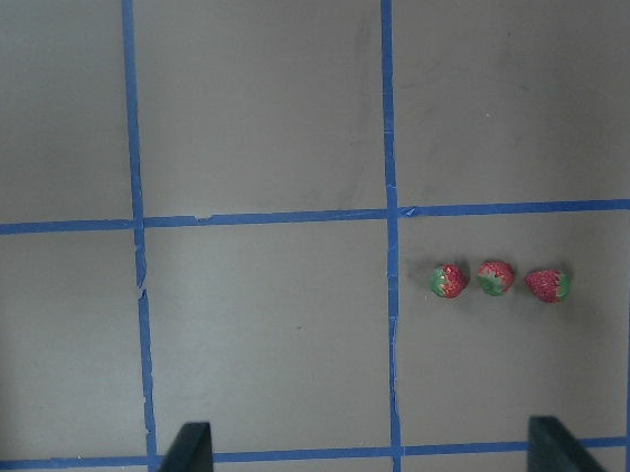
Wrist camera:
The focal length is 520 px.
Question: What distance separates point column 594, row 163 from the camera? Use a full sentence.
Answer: The distance between the camera and point column 594, row 163 comes out to 19.3 in.

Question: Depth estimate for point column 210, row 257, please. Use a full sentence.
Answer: From the look of it, point column 210, row 257 is 19.8 in from the camera.

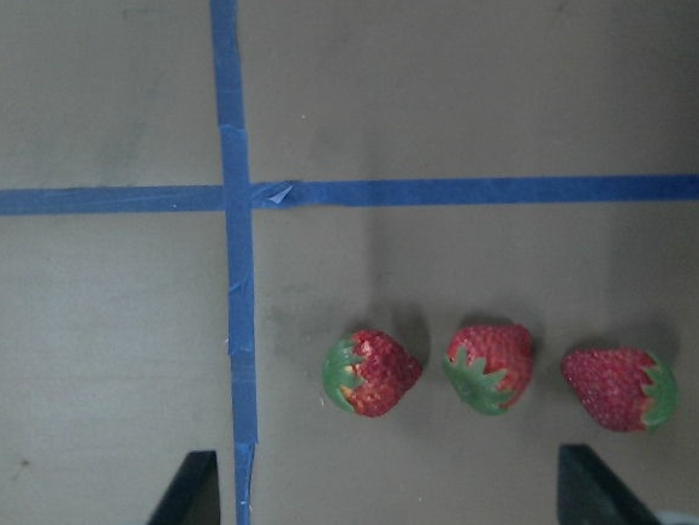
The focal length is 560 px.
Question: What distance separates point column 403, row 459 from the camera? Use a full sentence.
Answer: The distance between the camera and point column 403, row 459 comes out to 9.2 in.

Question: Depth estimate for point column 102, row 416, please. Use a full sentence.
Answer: From the look of it, point column 102, row 416 is 9.0 in from the camera.

